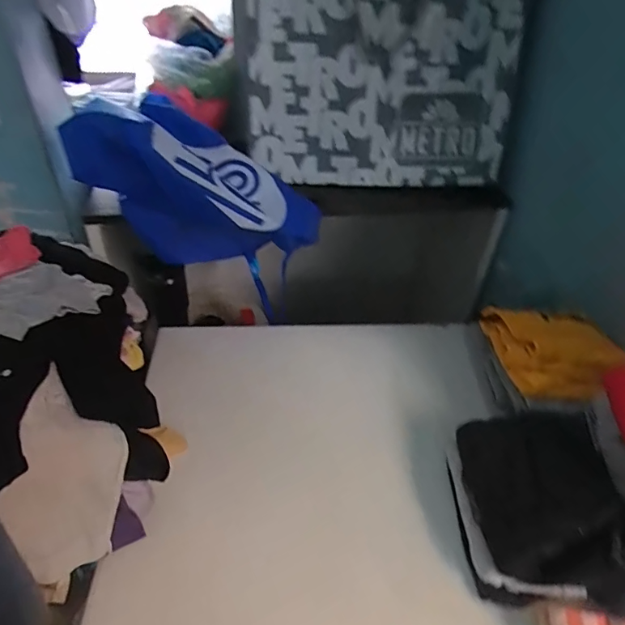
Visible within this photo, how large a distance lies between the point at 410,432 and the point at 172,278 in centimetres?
60.3

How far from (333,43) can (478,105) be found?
291 mm

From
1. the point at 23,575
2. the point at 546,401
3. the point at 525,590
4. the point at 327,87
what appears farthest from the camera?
the point at 327,87

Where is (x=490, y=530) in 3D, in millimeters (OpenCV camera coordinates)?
(215, 264, 568)

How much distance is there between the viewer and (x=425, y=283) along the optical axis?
3.712 feet

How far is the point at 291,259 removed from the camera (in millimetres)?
1021

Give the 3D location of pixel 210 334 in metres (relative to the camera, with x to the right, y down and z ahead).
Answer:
(-0.192, 0.042, 0.879)

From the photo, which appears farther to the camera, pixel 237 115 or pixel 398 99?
pixel 237 115

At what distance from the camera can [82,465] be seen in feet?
1.70

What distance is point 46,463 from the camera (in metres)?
0.50

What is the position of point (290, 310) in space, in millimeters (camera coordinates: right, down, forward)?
(-54, -5, 1139)

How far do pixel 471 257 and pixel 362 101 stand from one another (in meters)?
0.45

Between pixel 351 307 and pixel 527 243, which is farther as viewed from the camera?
pixel 351 307

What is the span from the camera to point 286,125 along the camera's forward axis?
2.798 feet

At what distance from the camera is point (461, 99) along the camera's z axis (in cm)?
86.2

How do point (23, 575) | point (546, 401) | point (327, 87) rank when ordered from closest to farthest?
1. point (23, 575)
2. point (546, 401)
3. point (327, 87)

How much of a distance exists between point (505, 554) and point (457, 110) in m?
0.73

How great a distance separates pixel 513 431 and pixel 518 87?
0.61 meters

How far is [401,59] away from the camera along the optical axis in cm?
79.2

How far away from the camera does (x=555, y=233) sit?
806mm

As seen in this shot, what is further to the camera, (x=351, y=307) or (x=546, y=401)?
(x=351, y=307)

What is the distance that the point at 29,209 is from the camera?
0.98 meters

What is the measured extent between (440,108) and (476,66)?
92mm
